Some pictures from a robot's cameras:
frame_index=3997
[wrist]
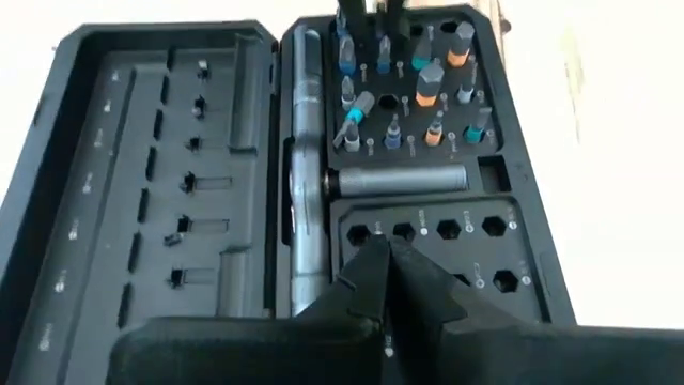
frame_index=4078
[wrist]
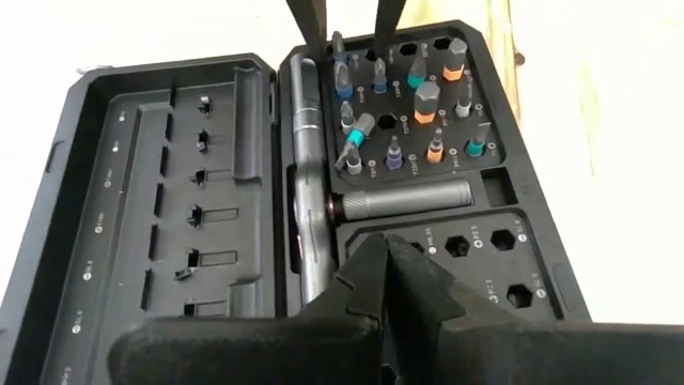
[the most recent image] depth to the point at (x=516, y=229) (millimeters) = 132
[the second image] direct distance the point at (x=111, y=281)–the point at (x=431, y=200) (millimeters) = 129
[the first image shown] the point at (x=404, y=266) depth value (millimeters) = 82
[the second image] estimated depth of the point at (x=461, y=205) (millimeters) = 134
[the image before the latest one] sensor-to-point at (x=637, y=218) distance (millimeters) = 133
